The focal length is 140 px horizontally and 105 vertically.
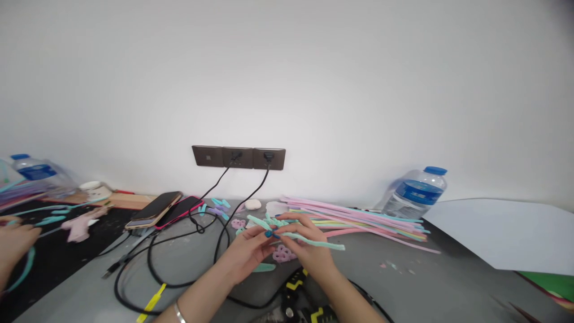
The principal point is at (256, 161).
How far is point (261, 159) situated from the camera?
38.0 cm

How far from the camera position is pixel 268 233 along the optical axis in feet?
0.838

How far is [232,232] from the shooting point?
36.5cm

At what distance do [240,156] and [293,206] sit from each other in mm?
253

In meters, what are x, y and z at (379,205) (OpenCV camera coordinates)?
(0.385, 0.181, 0.438)

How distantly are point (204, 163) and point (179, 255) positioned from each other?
293 mm

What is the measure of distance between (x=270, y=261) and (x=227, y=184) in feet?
0.921

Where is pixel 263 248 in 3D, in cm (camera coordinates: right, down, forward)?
(1.4, 23.3, 28.5)

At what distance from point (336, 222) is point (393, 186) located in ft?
0.709

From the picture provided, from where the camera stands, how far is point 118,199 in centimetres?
52.2

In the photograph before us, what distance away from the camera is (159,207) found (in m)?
0.465

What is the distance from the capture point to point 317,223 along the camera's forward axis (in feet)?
1.223

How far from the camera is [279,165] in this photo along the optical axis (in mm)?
379

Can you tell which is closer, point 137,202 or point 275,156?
point 275,156

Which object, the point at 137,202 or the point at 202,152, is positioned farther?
the point at 137,202

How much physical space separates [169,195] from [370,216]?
645 millimetres

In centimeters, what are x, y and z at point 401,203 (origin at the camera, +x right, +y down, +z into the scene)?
(38.3, 14.6, 37.0)

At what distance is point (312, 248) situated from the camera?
0.232 m

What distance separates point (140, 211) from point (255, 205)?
1.218 feet

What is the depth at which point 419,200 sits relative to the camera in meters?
0.333
